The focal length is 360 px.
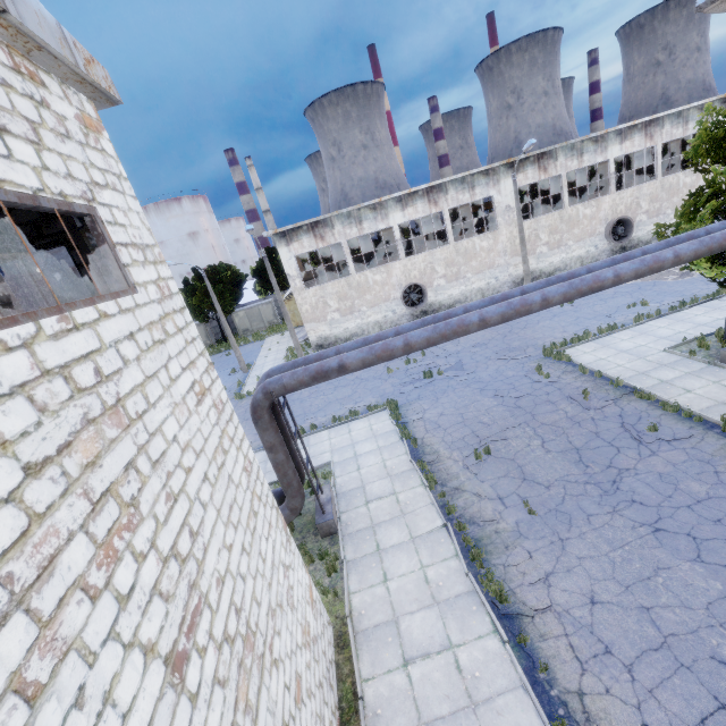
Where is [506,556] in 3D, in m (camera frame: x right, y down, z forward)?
(3.58, 4.83, 9.06)

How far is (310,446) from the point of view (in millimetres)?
16750

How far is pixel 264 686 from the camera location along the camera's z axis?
4.55m

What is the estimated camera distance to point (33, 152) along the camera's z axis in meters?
3.48

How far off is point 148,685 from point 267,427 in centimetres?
734

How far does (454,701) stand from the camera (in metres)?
6.72

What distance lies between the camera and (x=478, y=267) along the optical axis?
29.5m

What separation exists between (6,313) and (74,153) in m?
55.3

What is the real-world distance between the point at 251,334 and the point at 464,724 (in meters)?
45.3

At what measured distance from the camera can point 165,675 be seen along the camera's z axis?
299 centimetres

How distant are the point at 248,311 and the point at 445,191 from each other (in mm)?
28992

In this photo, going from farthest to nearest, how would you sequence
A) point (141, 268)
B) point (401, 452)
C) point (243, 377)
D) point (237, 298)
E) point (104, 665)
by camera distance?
point (237, 298)
point (243, 377)
point (401, 452)
point (141, 268)
point (104, 665)

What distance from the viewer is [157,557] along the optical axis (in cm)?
336

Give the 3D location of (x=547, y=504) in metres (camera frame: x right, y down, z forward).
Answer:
(5.15, 3.95, 10.15)

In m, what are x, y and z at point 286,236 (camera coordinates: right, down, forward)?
(-5.63, -9.29, 26.67)

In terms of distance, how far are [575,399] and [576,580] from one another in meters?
7.67

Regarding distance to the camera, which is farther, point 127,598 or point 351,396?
point 351,396

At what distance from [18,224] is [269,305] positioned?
139 feet

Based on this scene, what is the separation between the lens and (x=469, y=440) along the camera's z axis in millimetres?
13797

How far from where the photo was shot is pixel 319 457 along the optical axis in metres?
15.7

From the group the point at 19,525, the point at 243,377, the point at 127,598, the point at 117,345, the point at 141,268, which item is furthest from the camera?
the point at 243,377

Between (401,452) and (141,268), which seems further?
(401,452)

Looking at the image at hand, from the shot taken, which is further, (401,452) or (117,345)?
(401,452)
